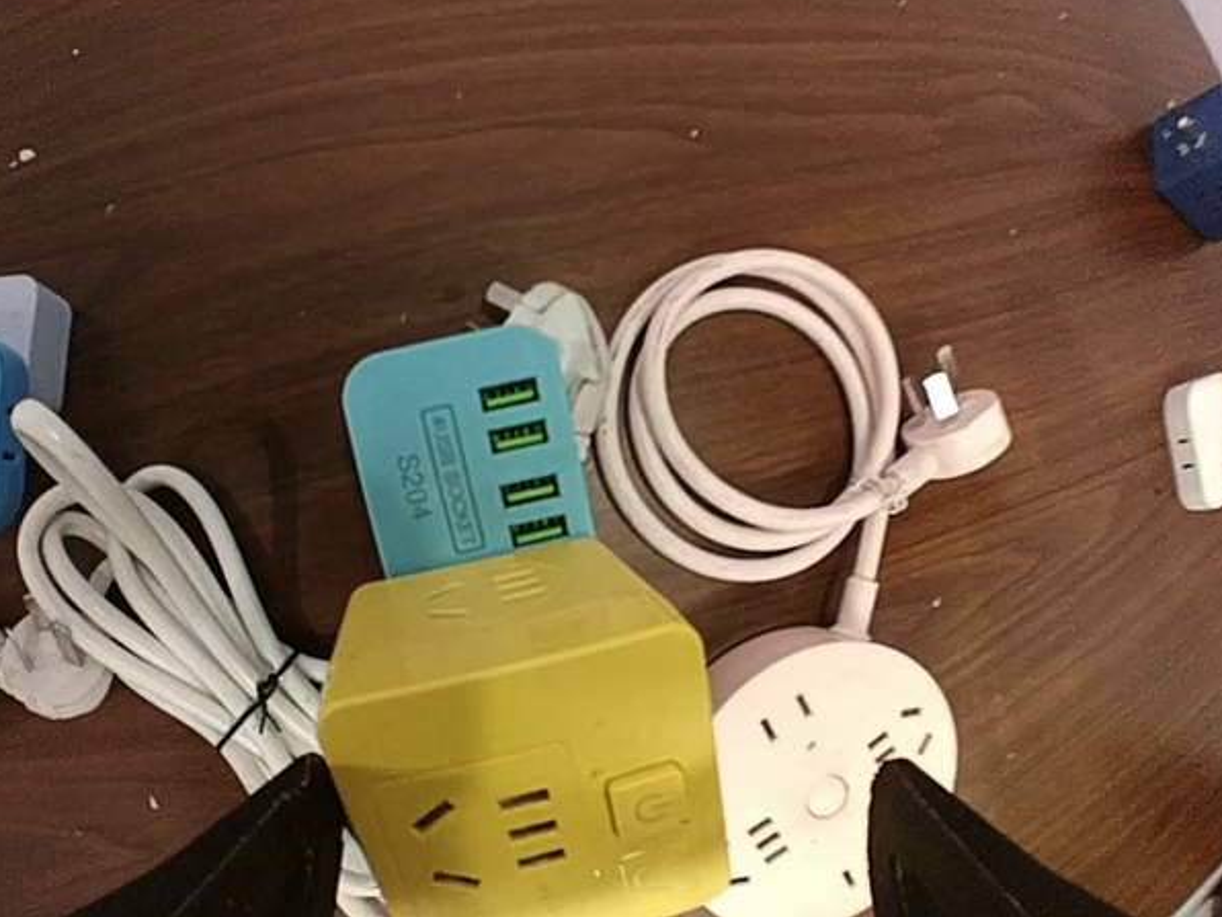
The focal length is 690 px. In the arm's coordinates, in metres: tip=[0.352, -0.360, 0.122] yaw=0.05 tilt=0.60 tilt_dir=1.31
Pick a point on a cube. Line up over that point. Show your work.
Cube: pixel (612, 868)
Spot straight below the gripper: (599, 796)
Gap right in the image ~ 0.002 m
Gap up in the image ~ -0.015 m
Image right, in the arm's axes = (cos(yaw), sin(yaw)) = (cos(0.05), sin(0.05)) = (0.999, 0.050)
Image up, in the arm's axes = (-sin(yaw), cos(yaw)) = (-0.050, 0.999)
Move = gap right * image right + gap up * image up = 0.002 * (0.999, 0.050) + (-0.015) * (-0.050, 0.999) = (0.003, -0.015) m
Goal = tip + move = (0.352, -0.360) + (0.003, -0.015) = (0.355, -0.375) m
Distance to move = sqrt(0.003**2 + (-0.015)**2) = 0.015 m
Lined up before moving (within 0.02 m)? 0.015 < 0.02, so yes
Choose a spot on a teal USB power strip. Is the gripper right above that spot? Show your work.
Teal USB power strip: pixel (468, 458)
Spot straight below the gripper: (599, 796)
Gap right in the image ~ -0.020 m
Gap up in the image ~ 0.058 m
Image right, in the arm's axes = (cos(yaw), sin(yaw)) = (cos(0.05), sin(0.05)) = (0.999, 0.050)
Image up, in the arm's axes = (-sin(yaw), cos(yaw)) = (-0.050, 0.999)
Move = gap right * image right + gap up * image up = -0.020 * (0.999, 0.050) + 0.058 * (-0.050, 0.999) = (-0.023, 0.057) m
Goal = tip + move = (0.352, -0.360) + (-0.023, 0.057) = (0.329, -0.303) m
Distance to move = sqrt((-0.023)**2 + 0.057**2) = 0.061 m
Lined up (within 0.02 m)? 0.061 >= 0.02, so no
